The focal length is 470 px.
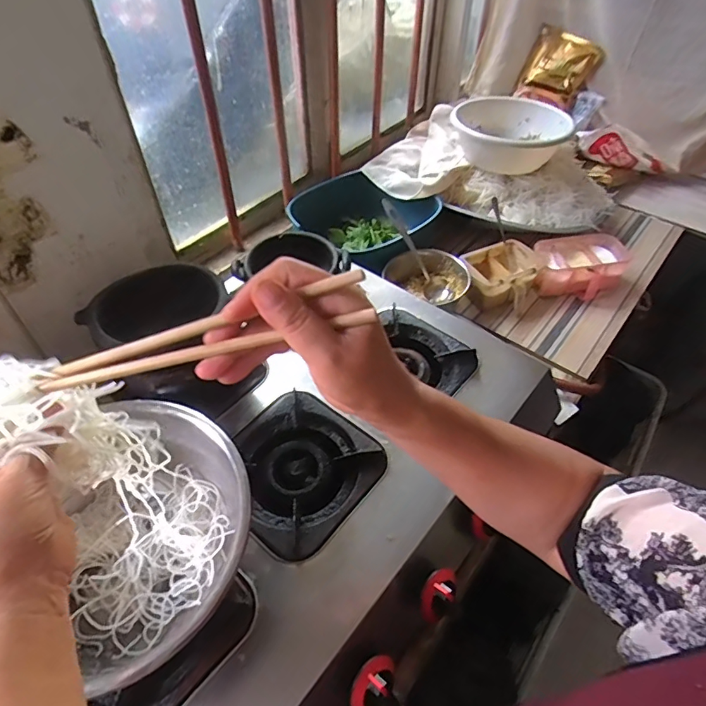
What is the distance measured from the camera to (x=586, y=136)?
45.25 inches

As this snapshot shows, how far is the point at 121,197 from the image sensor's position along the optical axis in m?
0.683

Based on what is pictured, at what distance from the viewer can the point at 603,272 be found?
0.905m

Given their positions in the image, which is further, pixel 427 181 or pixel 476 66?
pixel 476 66

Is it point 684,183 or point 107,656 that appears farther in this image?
point 684,183

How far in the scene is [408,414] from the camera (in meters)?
0.294

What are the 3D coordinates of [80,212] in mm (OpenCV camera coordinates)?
(-375, -193, 644)

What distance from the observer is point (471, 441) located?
1.057 feet

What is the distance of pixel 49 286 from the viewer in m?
0.646

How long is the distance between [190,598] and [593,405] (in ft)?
3.663

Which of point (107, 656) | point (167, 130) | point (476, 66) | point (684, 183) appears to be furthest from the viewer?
point (476, 66)

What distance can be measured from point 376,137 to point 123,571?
1103 mm

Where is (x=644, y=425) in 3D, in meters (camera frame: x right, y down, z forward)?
(0.778, 0.193, 1.249)

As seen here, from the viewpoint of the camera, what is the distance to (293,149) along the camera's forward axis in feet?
3.448

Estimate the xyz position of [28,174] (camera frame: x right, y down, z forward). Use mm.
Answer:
(-393, -216, 567)

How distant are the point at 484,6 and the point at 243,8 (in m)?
1.088

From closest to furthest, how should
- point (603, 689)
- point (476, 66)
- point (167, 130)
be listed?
point (603, 689), point (167, 130), point (476, 66)

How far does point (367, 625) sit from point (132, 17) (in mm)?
842

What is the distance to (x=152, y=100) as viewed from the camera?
71.4cm

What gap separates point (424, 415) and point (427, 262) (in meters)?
0.684

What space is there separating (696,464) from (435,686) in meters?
1.182

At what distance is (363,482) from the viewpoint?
56.1 centimetres

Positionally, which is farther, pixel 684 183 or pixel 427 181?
pixel 684 183
